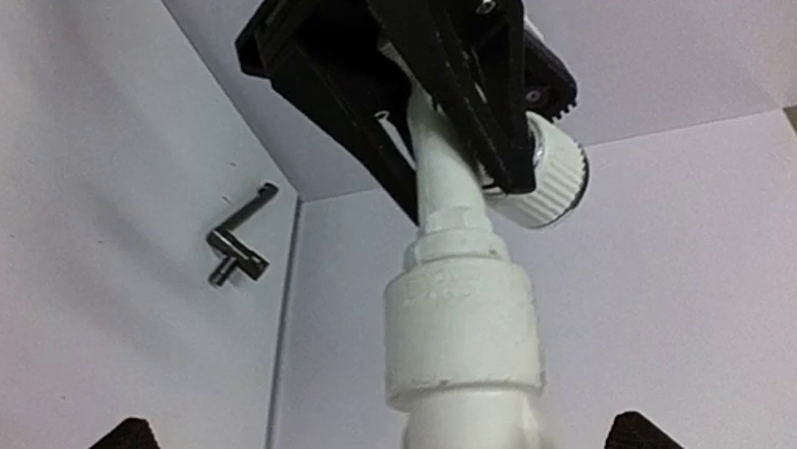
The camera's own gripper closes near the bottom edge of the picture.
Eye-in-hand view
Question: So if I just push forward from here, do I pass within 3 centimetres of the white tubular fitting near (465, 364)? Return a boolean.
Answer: true

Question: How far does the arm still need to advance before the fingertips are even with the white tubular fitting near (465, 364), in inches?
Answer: 0.4

